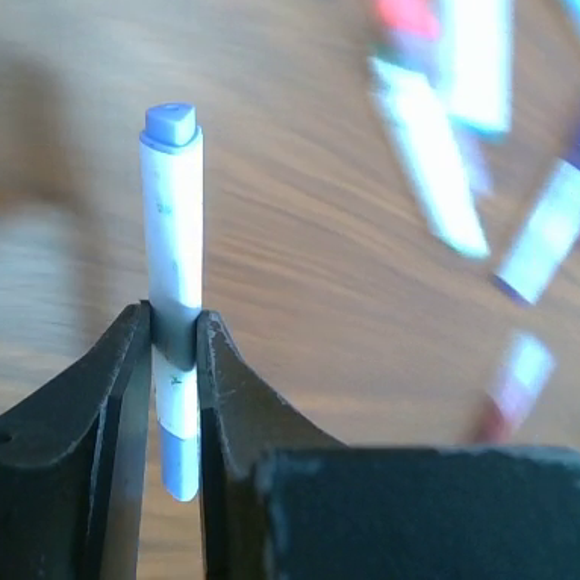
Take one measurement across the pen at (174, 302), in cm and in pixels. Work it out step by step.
True span ~ 1.2 cm
Edges: (150, 302), (200, 302)
Span in pixels = 200 - 150 = 50 px
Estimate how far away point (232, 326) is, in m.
0.225
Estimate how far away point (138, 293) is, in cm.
19.9
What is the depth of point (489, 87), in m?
0.238
